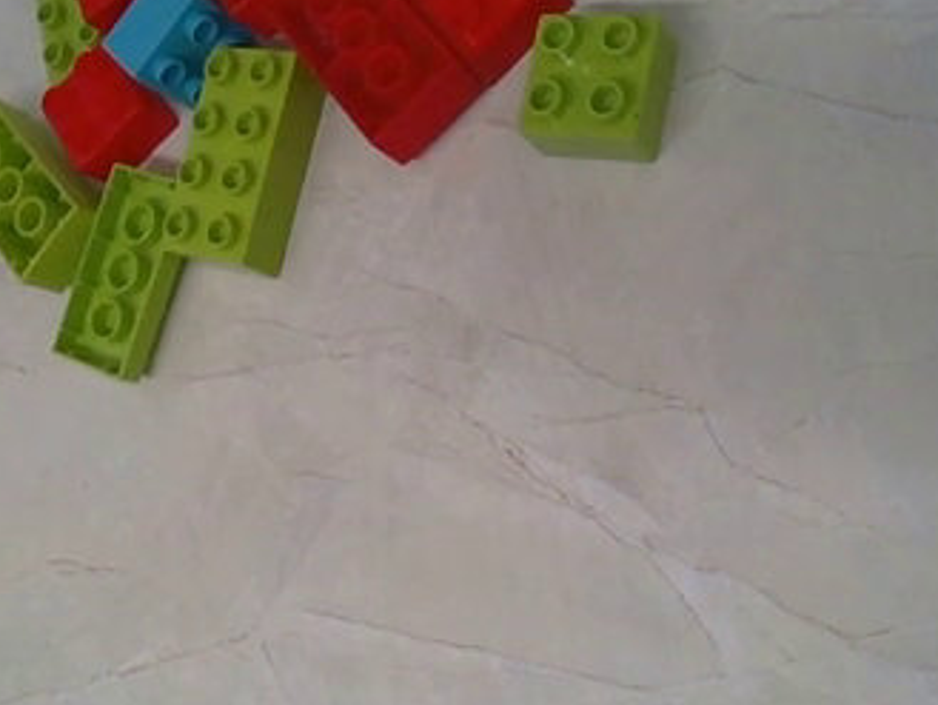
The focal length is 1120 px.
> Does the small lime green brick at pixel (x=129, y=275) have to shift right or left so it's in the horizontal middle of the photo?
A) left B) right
B
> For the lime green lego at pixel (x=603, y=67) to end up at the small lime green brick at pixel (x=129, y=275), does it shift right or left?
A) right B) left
B
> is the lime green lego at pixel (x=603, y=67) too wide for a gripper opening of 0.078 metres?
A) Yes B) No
B
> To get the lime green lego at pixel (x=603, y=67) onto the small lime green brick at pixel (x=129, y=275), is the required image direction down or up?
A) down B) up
A
